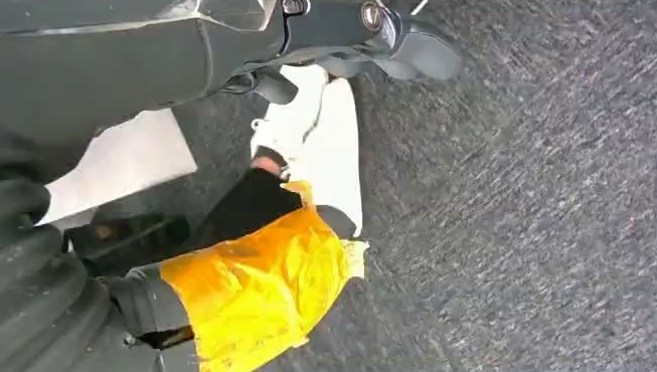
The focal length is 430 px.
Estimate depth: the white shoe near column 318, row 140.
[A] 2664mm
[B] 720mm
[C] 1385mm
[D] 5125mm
[B] 720mm
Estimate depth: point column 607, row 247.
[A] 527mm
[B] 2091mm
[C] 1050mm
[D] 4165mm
[A] 527mm
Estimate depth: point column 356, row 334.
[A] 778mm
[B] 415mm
[A] 778mm
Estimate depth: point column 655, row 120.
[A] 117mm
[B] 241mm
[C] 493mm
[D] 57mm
[C] 493mm
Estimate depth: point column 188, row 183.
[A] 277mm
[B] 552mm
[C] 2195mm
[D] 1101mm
[D] 1101mm
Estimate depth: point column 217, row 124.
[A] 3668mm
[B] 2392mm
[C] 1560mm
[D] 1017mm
[D] 1017mm
